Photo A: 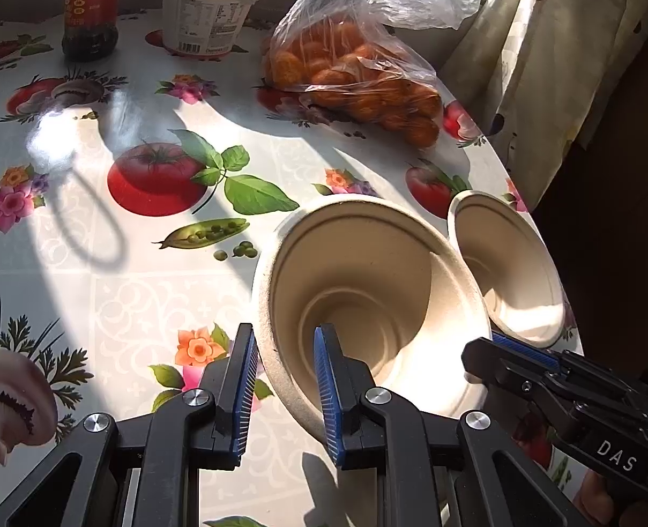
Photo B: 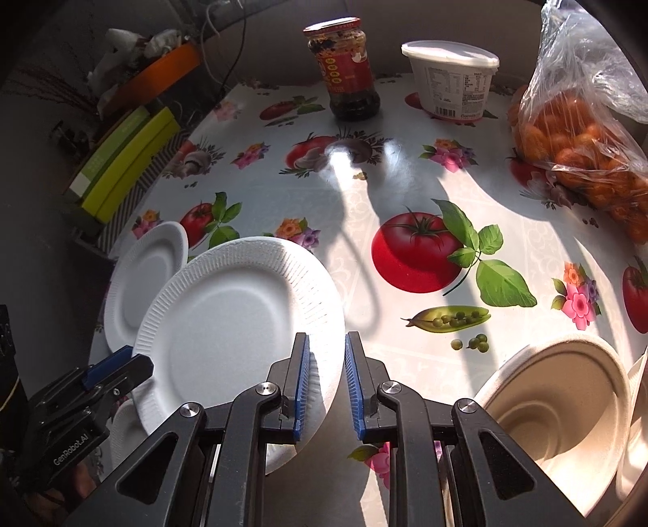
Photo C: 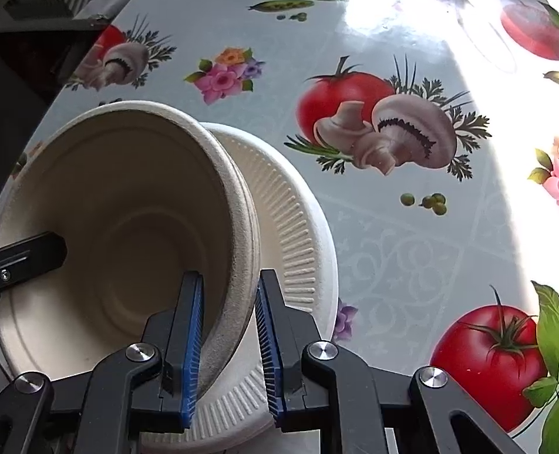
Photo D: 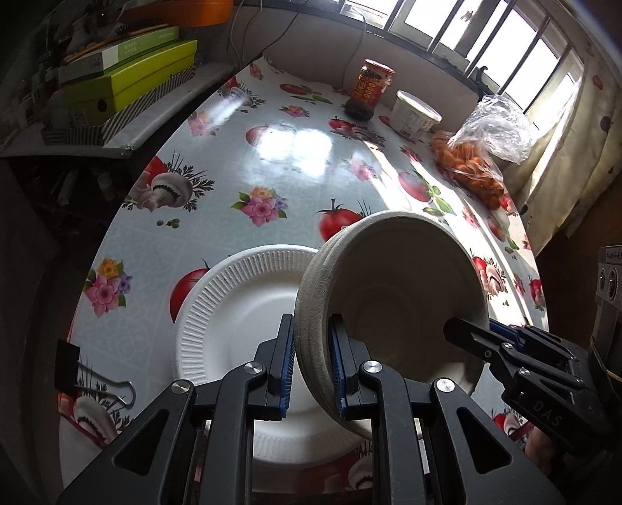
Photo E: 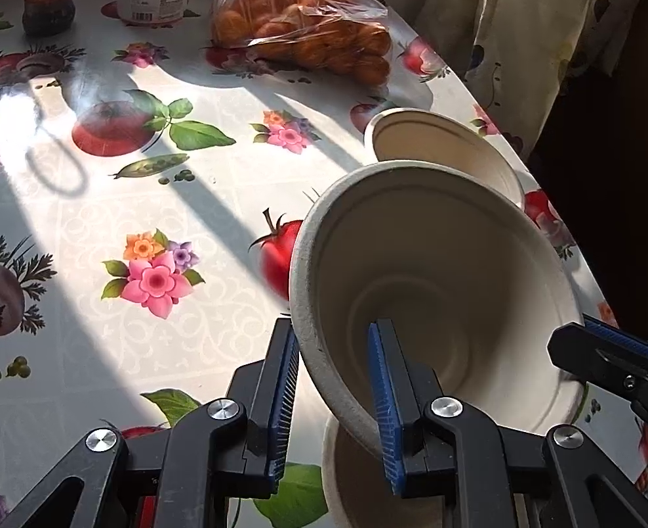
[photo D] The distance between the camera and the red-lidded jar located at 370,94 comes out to 15.0 in.
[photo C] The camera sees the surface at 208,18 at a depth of 10.8 in.
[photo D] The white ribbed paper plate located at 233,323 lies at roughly 6.7 in from the camera.
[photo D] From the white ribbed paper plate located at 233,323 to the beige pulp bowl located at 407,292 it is 5.2 in.
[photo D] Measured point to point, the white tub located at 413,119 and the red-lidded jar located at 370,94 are 4.5 in apart.
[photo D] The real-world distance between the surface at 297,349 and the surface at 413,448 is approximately 2.5 in.
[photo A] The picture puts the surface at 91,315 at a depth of 5.3 in.
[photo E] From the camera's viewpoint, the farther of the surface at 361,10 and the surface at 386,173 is the surface at 361,10.
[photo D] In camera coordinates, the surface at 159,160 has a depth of 8.9 in.
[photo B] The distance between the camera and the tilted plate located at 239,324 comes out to 6.1 in.
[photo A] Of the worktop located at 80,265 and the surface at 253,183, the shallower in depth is the worktop located at 80,265.
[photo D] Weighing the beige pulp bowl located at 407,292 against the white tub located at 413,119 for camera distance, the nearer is the beige pulp bowl.
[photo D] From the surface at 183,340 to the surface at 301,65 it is 27.2 in.
